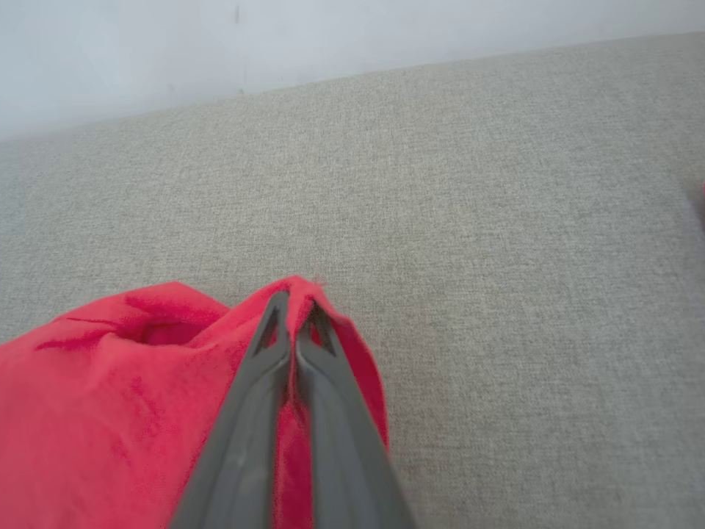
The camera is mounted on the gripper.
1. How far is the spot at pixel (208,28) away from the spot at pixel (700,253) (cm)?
I'd say 47.3 cm.
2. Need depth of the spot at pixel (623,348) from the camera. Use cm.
15.4 cm.
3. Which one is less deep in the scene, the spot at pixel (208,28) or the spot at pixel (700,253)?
It looks like the spot at pixel (700,253) is nearer.
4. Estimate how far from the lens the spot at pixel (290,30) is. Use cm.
The depth is 41.2 cm.
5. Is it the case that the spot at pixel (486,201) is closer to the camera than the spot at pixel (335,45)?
Yes
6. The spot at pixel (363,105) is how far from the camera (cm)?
It's roughly 26.8 cm from the lens.
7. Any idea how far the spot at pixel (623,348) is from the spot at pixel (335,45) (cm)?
Looks like 41.5 cm.
